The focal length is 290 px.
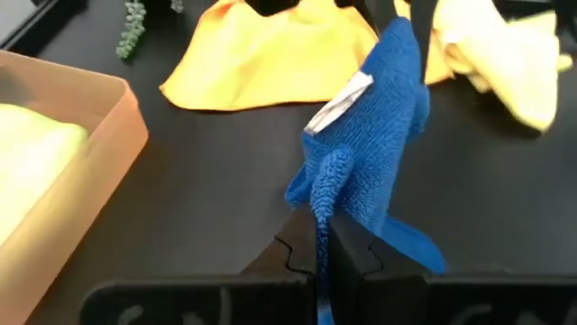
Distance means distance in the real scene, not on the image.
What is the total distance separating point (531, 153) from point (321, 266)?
1.044 feet

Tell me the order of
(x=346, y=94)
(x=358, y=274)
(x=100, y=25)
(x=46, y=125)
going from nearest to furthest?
(x=358, y=274), (x=346, y=94), (x=46, y=125), (x=100, y=25)

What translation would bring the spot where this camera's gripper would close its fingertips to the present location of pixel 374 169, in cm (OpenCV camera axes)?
(2.4, -1.7, 1.0)

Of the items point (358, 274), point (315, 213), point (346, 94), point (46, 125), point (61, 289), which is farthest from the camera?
point (46, 125)

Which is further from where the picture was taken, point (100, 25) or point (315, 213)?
point (100, 25)

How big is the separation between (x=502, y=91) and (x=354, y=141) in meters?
0.277

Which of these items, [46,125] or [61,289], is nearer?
[61,289]

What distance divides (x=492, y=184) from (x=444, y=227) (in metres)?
0.072

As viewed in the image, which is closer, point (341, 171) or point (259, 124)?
point (341, 171)

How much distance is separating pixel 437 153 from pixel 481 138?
55 mm

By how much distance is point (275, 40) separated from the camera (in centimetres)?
36.1

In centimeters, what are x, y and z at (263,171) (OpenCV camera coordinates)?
(-2.7, 0.7, 29.4)

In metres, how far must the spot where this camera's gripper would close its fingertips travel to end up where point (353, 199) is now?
0.018

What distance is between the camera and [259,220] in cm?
26.9

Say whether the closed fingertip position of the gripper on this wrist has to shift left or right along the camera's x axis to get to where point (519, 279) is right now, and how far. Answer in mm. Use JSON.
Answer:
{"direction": "right", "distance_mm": 18}

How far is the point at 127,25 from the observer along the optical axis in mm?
396

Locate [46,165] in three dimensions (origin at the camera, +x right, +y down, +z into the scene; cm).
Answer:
(-23.0, 0.1, 27.1)

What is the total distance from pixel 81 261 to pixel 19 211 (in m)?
0.068

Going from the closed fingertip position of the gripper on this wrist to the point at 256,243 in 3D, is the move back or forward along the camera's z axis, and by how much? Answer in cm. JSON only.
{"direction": "forward", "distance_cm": 14.8}

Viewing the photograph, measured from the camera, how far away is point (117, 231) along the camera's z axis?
266 mm

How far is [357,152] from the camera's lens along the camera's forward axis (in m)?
0.120

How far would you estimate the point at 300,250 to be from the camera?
0.068 meters

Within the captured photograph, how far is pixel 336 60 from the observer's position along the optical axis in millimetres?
348

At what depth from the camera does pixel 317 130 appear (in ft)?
0.403

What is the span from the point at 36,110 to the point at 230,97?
8.80 inches

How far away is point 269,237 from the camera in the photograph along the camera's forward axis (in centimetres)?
26.0

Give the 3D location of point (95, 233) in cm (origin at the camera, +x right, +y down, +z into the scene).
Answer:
(-17.9, 6.3, 26.5)
